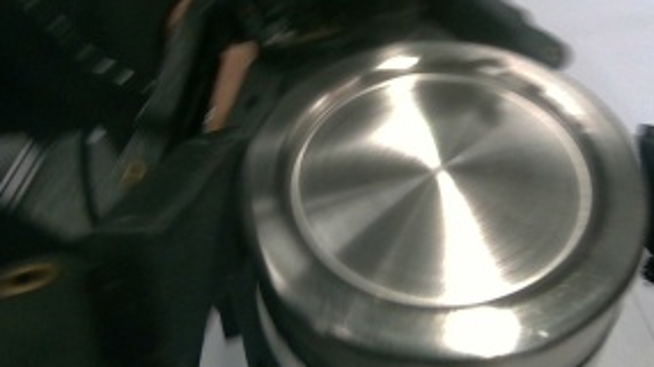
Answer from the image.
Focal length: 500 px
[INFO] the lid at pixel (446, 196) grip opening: 0.06 meters
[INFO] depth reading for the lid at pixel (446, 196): 0.08 meters
